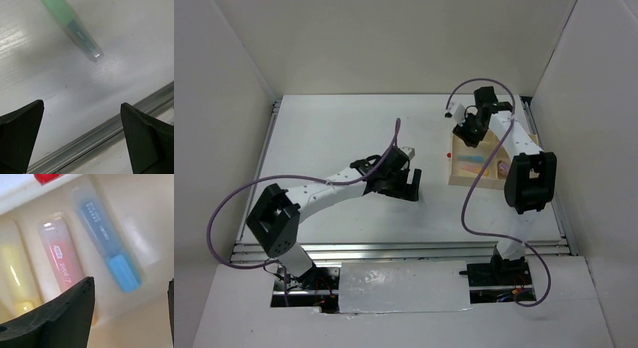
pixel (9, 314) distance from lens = 11 in
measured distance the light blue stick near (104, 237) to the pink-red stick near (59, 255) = 2 in
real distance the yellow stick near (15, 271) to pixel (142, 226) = 5 in
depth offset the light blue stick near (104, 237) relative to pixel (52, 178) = 2 in
